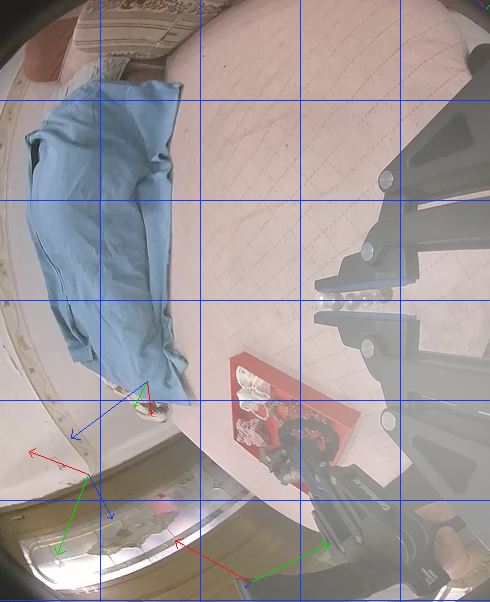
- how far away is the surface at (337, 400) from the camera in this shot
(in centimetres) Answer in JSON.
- {"result_cm": 28.9}
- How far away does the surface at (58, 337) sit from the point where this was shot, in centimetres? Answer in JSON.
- {"result_cm": 71.6}
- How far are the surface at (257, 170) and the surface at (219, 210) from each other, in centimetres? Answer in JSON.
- {"result_cm": 10.4}
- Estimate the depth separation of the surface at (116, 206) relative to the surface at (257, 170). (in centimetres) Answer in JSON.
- {"result_cm": 16.5}
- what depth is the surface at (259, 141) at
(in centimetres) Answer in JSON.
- {"result_cm": 28.3}
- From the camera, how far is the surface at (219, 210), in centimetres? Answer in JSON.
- {"result_cm": 37.9}
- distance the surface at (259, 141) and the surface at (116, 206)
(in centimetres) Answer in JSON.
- {"result_cm": 37.5}
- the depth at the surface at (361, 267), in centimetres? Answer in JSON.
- {"result_cm": 8.3}
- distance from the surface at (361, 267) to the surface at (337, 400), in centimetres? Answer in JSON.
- {"result_cm": 27.0}
